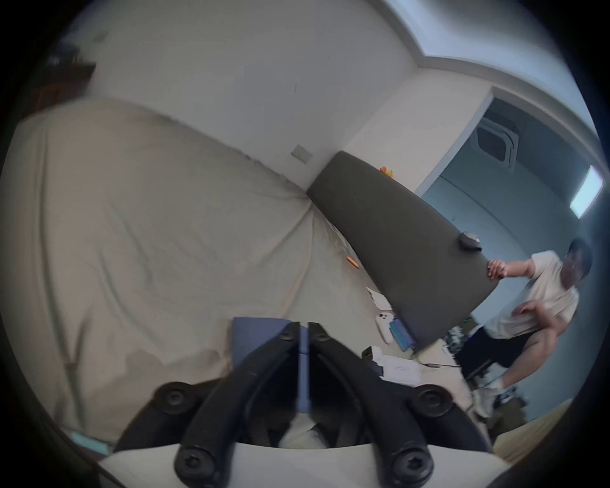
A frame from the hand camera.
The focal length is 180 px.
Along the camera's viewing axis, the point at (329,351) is 7.3 cm out.
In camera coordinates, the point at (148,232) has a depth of 26.3 cm.
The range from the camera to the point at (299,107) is 109.5 cm.
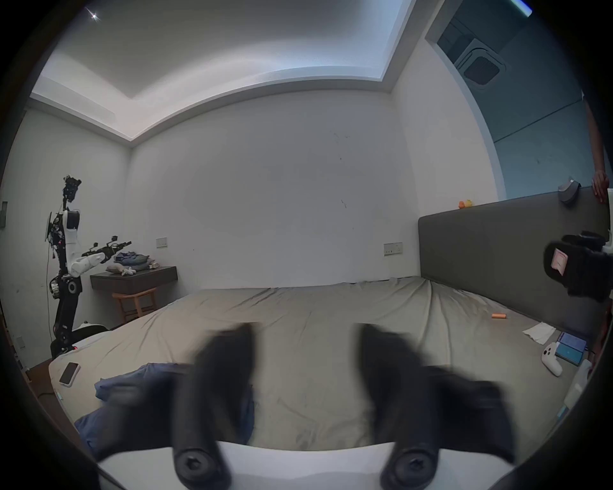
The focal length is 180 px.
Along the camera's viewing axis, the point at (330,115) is 137.1 cm out.
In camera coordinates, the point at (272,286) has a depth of 144.5 cm.
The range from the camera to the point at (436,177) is 105.6 cm.
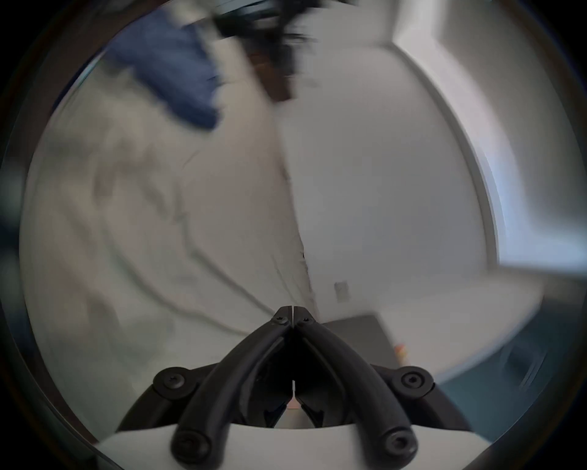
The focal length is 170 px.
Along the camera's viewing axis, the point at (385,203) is 128.2 cm out.
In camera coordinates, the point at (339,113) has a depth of 140.2 cm.
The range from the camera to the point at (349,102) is 138.4 cm.
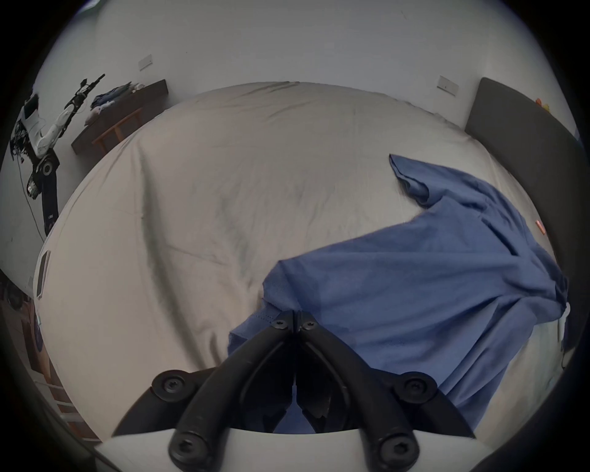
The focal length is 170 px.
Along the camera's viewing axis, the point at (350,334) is 11.5 cm out.
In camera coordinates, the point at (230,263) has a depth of 14.6 cm.
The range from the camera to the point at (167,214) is 18.1 cm.
